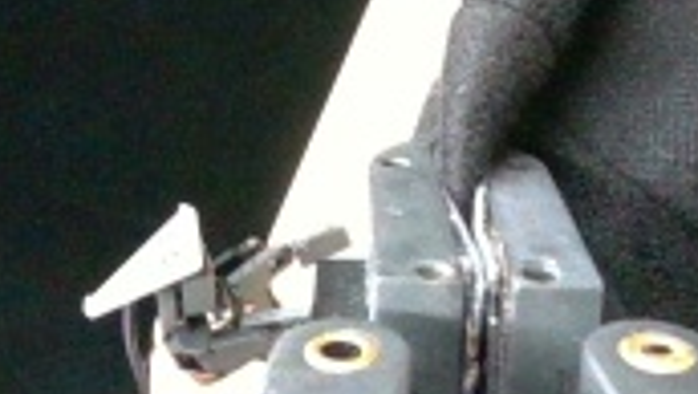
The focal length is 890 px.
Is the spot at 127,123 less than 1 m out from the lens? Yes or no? no
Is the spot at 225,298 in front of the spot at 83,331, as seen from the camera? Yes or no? yes
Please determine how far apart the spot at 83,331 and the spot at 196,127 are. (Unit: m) 0.37
